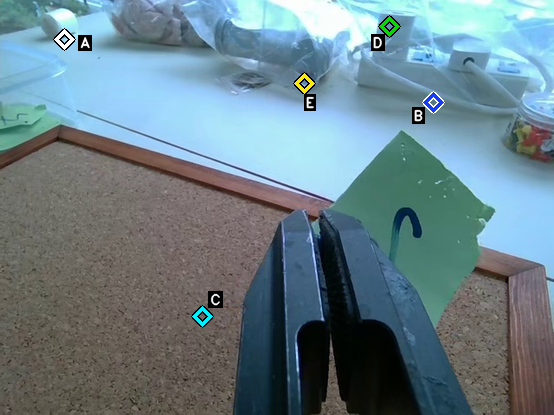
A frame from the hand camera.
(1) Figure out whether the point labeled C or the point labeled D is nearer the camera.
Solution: The point labeled C.
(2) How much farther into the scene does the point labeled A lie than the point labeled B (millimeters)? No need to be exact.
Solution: 190 mm.
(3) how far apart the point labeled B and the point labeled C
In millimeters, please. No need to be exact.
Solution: 339 mm.
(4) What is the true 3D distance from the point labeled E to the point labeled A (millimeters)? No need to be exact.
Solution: 440 mm.
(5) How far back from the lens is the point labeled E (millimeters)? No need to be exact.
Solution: 397 mm.
